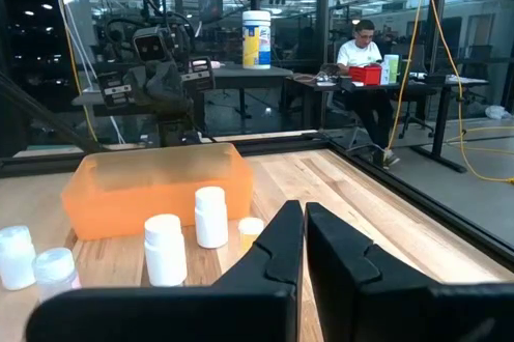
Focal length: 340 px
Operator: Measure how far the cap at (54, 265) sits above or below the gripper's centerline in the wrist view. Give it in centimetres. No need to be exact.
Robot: 14 cm down.
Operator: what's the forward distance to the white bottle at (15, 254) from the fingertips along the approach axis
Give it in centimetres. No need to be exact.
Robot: Approx. 19 cm.
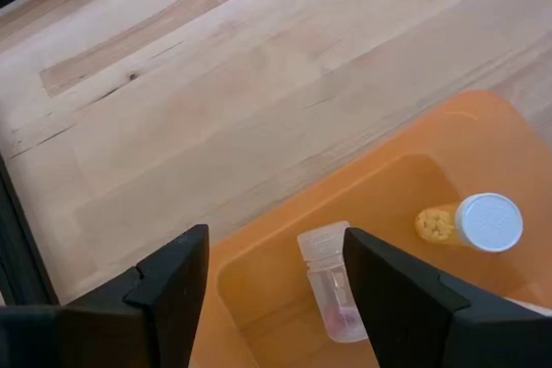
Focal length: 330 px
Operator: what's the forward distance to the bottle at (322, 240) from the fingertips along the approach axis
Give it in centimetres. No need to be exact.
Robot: Approx. 7 cm.
